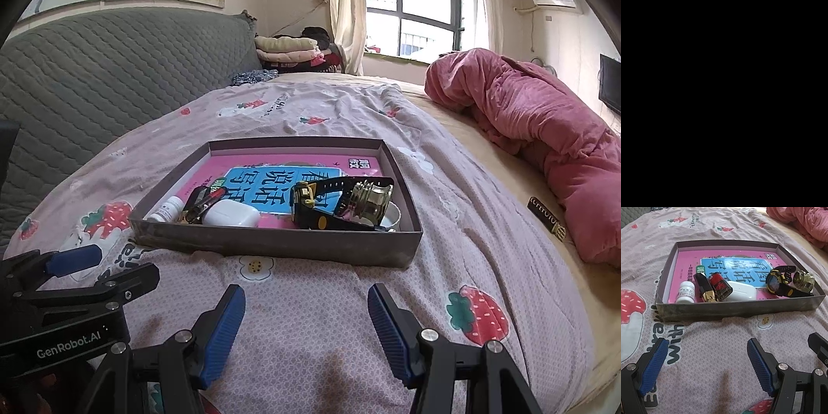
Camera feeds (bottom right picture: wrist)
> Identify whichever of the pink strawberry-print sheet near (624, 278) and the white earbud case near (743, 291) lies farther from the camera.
the pink strawberry-print sheet
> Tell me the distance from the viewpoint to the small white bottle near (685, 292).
about 18.7 centimeters
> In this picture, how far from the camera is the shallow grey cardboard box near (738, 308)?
about 18.0 centimeters
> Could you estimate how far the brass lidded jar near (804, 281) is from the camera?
about 19.6 centimeters
